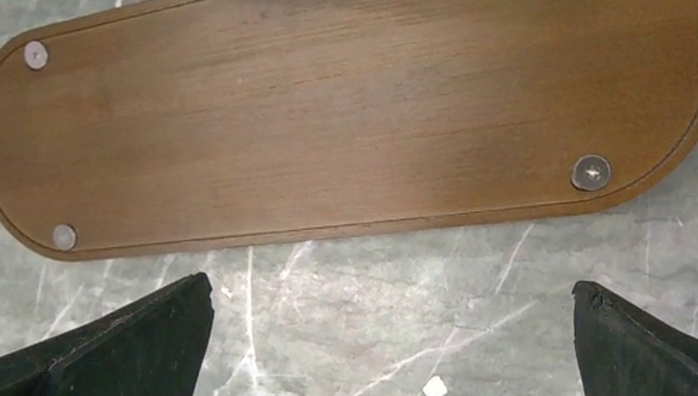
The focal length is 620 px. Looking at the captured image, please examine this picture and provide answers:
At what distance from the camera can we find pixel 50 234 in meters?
0.29

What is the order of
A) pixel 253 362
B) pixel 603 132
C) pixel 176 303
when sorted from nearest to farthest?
1. pixel 176 303
2. pixel 603 132
3. pixel 253 362

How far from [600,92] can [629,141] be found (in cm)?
1.8

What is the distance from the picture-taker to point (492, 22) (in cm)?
20.3

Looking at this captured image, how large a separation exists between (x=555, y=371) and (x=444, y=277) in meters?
0.06

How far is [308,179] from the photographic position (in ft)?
0.77

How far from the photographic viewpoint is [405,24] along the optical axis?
0.21 metres

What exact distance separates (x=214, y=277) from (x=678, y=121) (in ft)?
0.67

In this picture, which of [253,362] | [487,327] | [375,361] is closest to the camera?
[487,327]

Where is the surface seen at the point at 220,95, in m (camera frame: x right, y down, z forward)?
(-0.049, -0.039, 0.246)

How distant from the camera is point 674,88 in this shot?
7.23 inches

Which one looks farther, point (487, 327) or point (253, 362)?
point (253, 362)

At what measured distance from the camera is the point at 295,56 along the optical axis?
0.23 m

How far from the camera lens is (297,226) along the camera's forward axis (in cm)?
24.0

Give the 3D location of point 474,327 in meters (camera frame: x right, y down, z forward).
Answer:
(0.051, 0.052, 0.244)

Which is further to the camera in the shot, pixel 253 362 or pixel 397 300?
pixel 253 362

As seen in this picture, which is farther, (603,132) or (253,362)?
(253,362)

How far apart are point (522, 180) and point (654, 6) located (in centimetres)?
6.8

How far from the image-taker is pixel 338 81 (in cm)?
22.6

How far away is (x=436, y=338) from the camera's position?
25.1 cm

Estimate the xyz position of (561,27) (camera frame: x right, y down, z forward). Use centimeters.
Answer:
(6.9, -5.5, 19.5)

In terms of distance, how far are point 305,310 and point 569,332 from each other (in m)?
0.11

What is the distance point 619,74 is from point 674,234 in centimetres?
6.6
